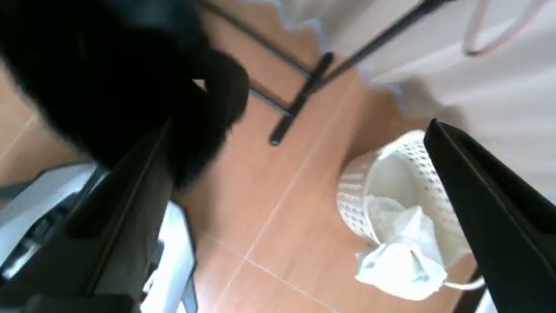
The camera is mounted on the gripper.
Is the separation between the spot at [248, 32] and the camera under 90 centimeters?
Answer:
no
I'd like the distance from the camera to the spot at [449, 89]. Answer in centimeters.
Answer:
105.1 centimeters
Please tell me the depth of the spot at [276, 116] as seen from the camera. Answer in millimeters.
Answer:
1235 millimeters
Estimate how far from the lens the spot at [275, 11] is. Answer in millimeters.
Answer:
1248 millimeters
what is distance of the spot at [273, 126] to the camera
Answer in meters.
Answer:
1.232 meters
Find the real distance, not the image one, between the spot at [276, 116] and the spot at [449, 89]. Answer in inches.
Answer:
22.8 inches
